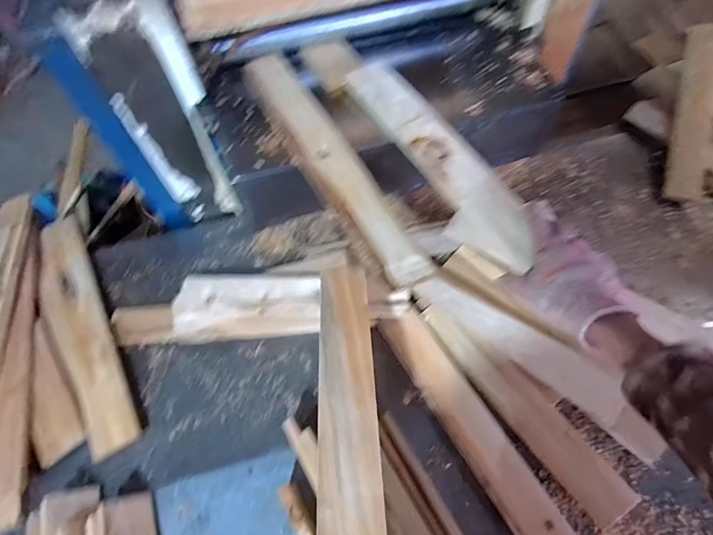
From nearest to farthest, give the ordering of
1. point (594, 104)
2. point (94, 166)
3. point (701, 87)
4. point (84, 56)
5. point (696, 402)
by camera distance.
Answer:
1. point (696, 402)
2. point (84, 56)
3. point (701, 87)
4. point (94, 166)
5. point (594, 104)

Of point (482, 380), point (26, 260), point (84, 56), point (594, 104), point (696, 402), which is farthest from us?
point (594, 104)

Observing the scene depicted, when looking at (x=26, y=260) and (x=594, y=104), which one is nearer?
(x=26, y=260)

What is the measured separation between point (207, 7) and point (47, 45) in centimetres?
21.1

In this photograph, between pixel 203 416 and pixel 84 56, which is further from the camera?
pixel 203 416

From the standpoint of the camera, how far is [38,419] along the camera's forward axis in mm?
642

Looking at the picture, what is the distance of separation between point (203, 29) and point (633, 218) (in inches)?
33.23

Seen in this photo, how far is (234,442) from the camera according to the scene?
0.649m

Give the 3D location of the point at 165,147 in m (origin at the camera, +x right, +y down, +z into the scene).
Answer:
(-0.325, -0.204, 0.693)

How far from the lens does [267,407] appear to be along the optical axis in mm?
675

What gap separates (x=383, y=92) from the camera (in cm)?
62.6

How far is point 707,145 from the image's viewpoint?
2.834ft

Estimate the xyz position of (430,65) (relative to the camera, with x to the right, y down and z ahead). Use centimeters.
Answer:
(12.4, -33.8, 68.0)

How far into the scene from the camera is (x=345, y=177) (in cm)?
54.5

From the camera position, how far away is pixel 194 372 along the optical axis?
0.708 m

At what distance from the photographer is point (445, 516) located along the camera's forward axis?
20.44 inches

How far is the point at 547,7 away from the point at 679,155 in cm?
47.8

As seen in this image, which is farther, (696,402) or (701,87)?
(701,87)

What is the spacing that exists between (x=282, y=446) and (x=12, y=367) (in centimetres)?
46.8

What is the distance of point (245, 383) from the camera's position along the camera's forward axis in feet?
2.283

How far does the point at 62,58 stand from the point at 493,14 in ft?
2.269

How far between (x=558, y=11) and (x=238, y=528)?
954 mm

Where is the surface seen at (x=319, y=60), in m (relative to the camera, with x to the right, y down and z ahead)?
(-0.064, -0.351, 0.690)
